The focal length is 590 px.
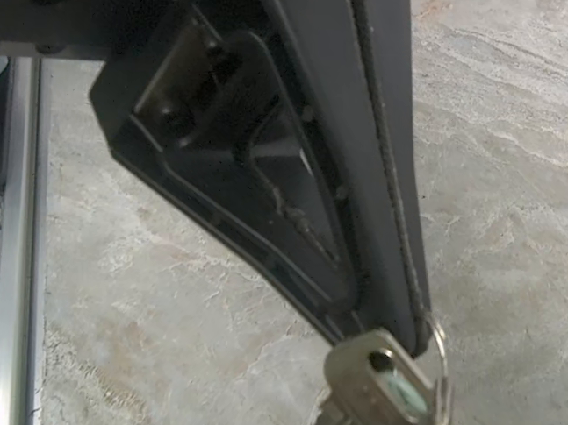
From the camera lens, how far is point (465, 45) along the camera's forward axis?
0.514 m

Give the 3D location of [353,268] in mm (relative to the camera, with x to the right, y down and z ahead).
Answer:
(15, 10, 122)

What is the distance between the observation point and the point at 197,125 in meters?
0.145

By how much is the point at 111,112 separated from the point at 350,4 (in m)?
0.061

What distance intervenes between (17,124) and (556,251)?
0.365 meters

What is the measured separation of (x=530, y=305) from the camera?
0.373 m

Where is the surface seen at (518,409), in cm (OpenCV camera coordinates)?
(13.8, 11.0, 33.5)

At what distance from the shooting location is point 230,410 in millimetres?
335

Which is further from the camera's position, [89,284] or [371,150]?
[89,284]

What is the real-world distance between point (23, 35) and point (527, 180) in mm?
378

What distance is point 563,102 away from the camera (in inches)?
19.00

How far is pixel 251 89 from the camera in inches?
5.33

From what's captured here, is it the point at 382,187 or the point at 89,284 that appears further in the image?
the point at 89,284

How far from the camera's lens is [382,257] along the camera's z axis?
117 millimetres

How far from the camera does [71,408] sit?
336mm

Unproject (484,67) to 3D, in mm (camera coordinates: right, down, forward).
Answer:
(178, -123, 500)

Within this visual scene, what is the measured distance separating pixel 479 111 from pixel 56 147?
11.92 inches

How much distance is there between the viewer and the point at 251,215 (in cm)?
14.0

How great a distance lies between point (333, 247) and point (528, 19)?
51.0 centimetres

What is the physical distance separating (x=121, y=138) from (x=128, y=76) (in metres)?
0.013
